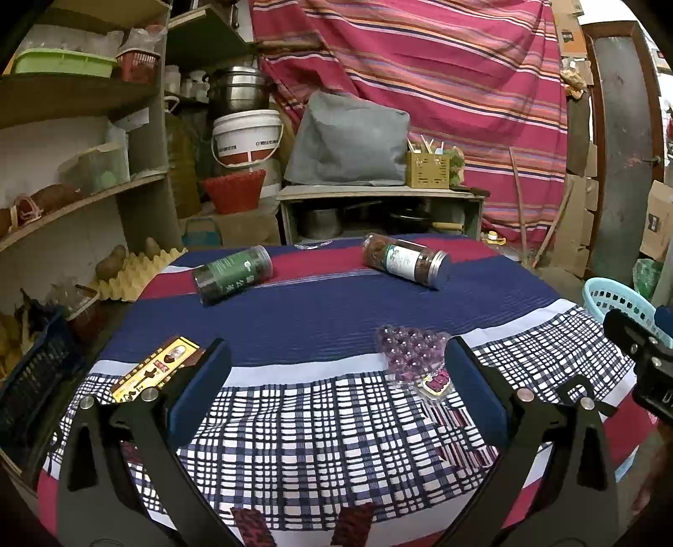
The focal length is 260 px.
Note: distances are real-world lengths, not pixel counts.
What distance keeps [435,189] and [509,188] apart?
0.78 m

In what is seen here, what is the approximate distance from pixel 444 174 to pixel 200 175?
1.01 meters

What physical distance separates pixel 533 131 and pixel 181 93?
191.6cm

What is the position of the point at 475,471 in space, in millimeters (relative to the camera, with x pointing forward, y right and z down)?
(130, 105, 154)

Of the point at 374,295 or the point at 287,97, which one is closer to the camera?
the point at 374,295

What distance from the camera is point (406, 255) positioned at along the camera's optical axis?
0.39m

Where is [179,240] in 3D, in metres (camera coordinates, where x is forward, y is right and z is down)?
(0.748, -0.521, -0.094)

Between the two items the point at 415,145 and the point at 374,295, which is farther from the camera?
the point at 415,145

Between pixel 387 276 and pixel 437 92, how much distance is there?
113.0cm

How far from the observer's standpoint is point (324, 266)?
45.7cm

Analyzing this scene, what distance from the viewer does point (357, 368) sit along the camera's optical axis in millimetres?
250

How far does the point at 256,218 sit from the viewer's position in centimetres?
74.9

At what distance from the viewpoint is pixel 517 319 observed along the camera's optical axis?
28.7 cm

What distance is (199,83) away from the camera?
86.7 cm

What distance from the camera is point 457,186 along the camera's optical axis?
92.2 cm

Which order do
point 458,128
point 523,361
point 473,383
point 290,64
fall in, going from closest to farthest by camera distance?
point 473,383, point 523,361, point 290,64, point 458,128

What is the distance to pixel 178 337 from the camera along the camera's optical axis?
0.26 meters

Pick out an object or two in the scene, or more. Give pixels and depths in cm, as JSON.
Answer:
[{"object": "brown jar", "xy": [405, 261], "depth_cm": 38.5}, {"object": "purple blister pack", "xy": [414, 354], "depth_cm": 24.9}, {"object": "yellow packet", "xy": [156, 373], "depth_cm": 21.0}, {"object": "table cloth", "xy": [320, 320], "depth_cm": 32.8}, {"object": "green-label jar", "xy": [232, 274], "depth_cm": 37.5}]
